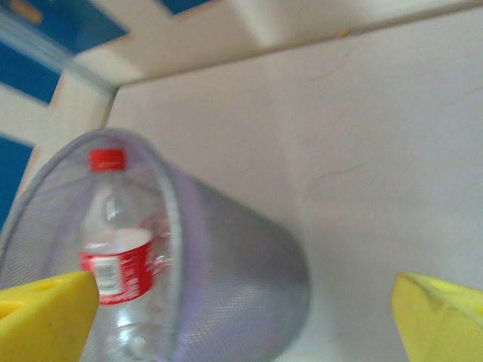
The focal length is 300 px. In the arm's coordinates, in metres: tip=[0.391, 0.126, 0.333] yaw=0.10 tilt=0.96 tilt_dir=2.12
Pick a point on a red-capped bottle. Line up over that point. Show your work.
Red-capped bottle: pixel (113, 248)
Going straight down, the gripper lands at: (386, 292)
Gap right in the picture ≈ -0.155 m
Gap up in the picture ≈ 0.030 m
Picture right, in the arm's axes = (cos(yaw), sin(yaw)) = (cos(0.10), sin(0.10)) = (0.995, 0.100)
Picture up, in the arm's axes = (-sin(yaw), cos(yaw)) = (-0.100, 0.995)
Move = gap right · picture right + gap up · picture up = -0.155 · (0.995, 0.100) + 0.030 · (-0.100, 0.995) = (-0.157, 0.014) m
New position = tip + move = (0.391, 0.126) + (-0.157, 0.014) = (0.234, 0.140) m
Length of the move = √((-0.157)² + 0.014²) = 0.158 m
Lined up before moving (within 0.02 m)? 0.158 ≥ 0.02, so no
